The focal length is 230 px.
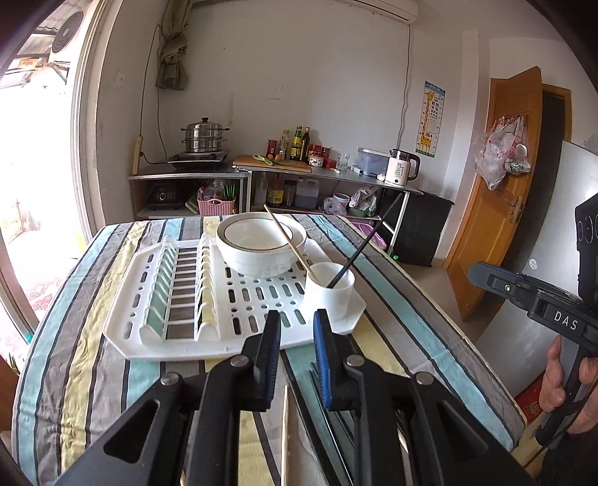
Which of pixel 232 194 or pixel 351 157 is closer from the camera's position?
pixel 232 194

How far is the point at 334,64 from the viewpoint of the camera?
1223 millimetres

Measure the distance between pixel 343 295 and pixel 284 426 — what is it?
0.180 metres

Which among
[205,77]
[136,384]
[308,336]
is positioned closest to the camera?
[136,384]

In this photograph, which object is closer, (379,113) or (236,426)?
(236,426)

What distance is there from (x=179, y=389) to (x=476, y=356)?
0.434 m

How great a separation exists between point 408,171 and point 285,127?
893 millimetres

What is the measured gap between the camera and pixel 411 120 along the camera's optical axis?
4.805ft

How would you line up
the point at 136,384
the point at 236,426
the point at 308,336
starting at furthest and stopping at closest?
the point at 308,336, the point at 136,384, the point at 236,426

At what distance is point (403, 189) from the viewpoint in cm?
128.6

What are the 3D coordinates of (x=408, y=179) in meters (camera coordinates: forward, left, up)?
(1.297, -0.729, 0.501)

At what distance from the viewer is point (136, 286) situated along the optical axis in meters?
0.319

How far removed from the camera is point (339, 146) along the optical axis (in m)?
1.551

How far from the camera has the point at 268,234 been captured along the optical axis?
0.424m

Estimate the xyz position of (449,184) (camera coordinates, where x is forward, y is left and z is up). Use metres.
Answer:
(1.692, -1.421, 0.671)

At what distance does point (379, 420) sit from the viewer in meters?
0.050

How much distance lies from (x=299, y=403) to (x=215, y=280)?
0.794ft

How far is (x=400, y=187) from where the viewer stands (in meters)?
1.281

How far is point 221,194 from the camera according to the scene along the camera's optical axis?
1.246m

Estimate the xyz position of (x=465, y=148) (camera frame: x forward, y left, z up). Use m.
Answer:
(1.423, -1.478, 0.938)

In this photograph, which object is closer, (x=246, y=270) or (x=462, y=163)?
(x=246, y=270)

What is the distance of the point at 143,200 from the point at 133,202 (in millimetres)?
93

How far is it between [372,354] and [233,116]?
5.439 feet
